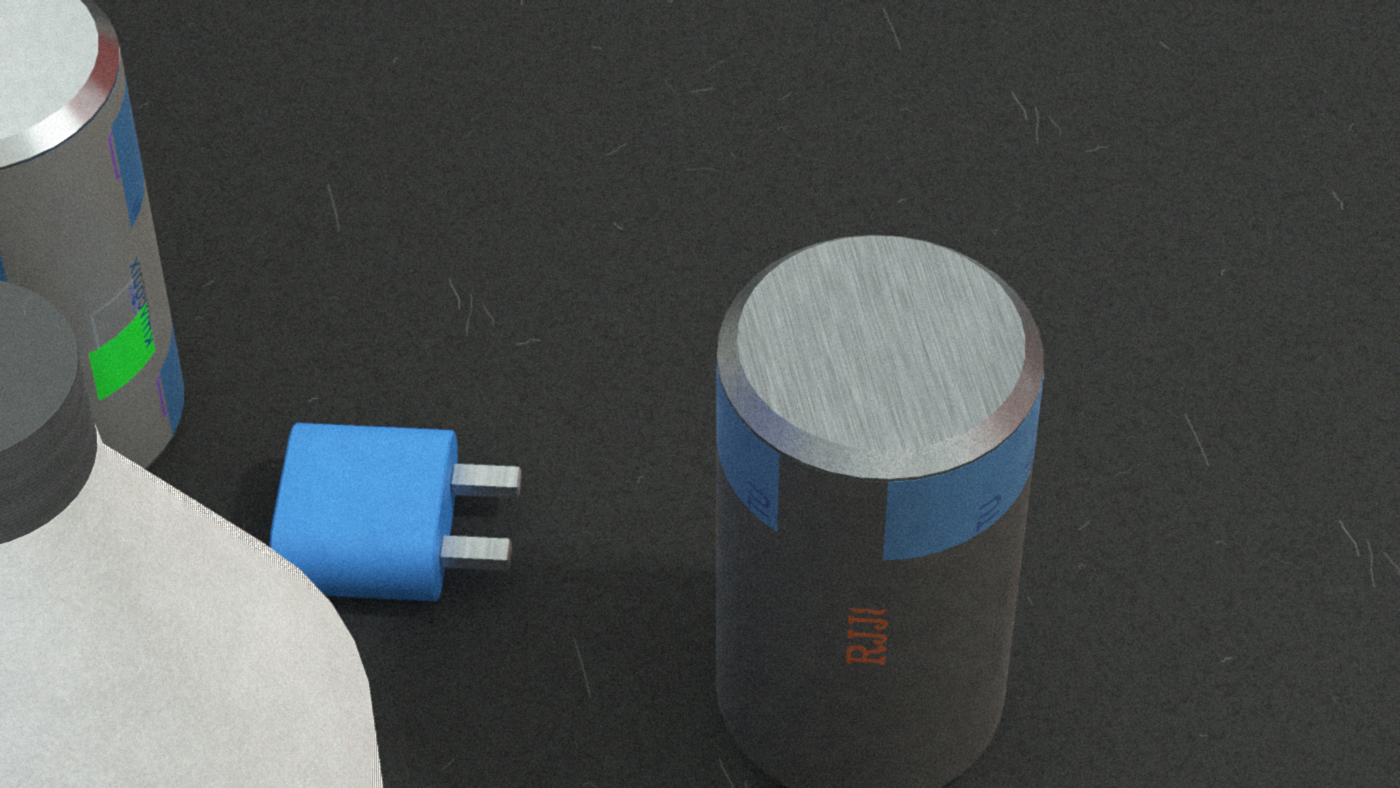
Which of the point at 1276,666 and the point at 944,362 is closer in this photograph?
the point at 944,362

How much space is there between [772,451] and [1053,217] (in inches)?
8.91

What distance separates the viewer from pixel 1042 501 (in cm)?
76.4

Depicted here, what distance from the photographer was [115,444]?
29.56 inches

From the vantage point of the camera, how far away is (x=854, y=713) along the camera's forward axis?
675 mm

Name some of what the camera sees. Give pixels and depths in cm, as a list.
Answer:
- charger [381, 510]: 73.5 cm

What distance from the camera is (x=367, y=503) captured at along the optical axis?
73.7 cm

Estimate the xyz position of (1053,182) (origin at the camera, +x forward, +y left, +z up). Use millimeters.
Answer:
(835, -94, 56)

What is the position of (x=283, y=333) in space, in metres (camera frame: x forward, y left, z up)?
(0.801, 0.106, 0.015)

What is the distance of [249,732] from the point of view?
412 millimetres

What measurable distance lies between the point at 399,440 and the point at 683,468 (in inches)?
2.80

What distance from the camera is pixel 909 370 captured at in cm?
62.9

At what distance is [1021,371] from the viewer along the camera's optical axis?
62.9cm

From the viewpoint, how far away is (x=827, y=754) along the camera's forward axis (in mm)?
689

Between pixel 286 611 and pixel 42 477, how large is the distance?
6.0cm

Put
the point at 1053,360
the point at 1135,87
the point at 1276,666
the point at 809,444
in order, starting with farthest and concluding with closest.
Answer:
the point at 1135,87, the point at 1053,360, the point at 1276,666, the point at 809,444

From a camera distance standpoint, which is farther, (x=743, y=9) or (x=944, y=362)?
(x=743, y=9)

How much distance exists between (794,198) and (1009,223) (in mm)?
57
